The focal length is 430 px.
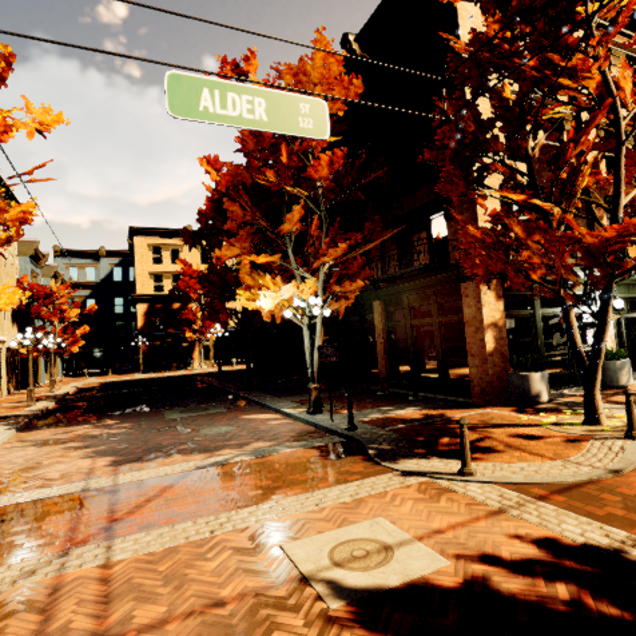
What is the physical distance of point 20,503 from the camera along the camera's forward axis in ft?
23.6

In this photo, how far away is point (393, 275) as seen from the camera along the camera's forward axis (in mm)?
14258

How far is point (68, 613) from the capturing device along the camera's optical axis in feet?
13.2

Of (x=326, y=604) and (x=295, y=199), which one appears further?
(x=295, y=199)

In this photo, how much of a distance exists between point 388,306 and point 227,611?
531 inches

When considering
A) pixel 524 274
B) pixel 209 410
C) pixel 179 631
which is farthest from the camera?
pixel 209 410

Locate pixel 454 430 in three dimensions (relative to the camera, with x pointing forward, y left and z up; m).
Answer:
(9.20, -2.97, -2.42)

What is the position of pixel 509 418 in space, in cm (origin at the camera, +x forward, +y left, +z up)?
(1000, -453, -236)

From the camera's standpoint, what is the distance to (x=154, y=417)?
15184 mm

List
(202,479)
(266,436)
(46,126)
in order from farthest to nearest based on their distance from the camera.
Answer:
(46,126) → (266,436) → (202,479)

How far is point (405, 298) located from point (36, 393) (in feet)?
83.4

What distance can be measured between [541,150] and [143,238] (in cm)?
4057

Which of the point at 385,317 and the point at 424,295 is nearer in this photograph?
the point at 424,295

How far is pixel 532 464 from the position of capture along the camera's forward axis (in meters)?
6.93

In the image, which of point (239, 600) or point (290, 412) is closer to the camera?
point (239, 600)

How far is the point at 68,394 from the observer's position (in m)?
26.7

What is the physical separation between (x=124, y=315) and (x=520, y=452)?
179 ft

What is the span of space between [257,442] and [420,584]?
6.60 m

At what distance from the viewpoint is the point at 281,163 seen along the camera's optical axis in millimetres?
13517

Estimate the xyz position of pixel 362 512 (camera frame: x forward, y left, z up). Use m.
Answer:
(5.71, -0.60, -2.56)

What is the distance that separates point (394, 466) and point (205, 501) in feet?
10.2

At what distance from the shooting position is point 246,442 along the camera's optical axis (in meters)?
10.2

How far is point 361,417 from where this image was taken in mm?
11489
